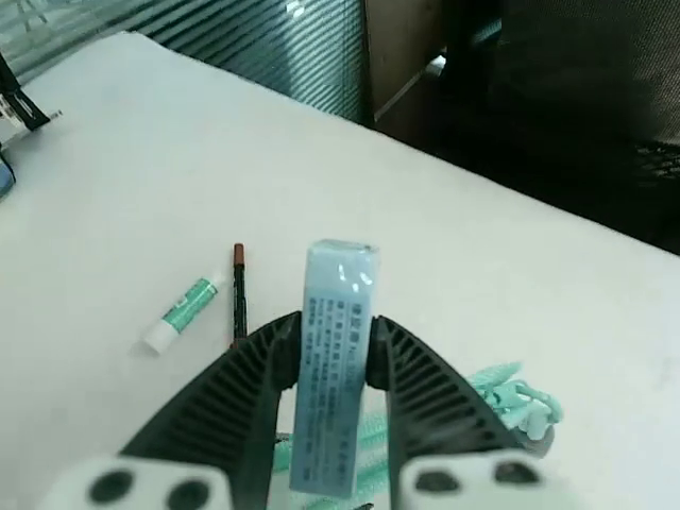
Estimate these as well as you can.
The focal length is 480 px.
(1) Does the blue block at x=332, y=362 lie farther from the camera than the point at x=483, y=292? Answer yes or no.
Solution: No.
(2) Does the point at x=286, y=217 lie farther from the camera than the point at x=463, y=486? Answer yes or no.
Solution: Yes.
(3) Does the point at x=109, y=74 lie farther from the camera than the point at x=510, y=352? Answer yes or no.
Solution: Yes.
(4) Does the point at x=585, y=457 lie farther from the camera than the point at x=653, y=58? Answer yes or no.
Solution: No.
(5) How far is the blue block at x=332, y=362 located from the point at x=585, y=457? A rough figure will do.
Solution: About 0.28 meters.
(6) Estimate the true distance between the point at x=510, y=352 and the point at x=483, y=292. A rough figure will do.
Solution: About 0.06 meters.
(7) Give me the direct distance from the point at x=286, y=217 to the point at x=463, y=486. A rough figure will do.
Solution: About 0.39 meters.
